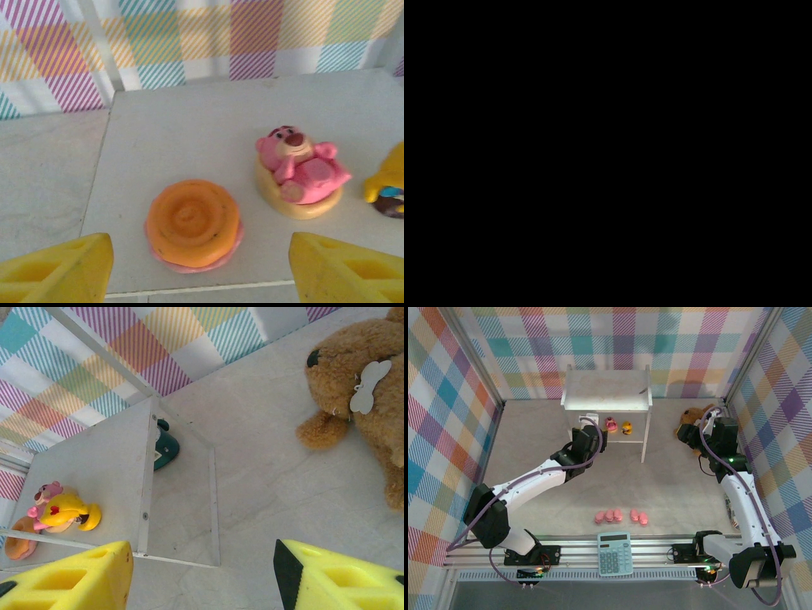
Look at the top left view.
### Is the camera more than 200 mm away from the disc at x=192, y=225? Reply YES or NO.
NO.

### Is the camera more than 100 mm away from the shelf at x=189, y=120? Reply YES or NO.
YES.

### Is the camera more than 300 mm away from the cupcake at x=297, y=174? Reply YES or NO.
NO.

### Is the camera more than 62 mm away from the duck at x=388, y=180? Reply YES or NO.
YES.

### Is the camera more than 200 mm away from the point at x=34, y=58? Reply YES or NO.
YES.

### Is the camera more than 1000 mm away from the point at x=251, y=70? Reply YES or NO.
NO.

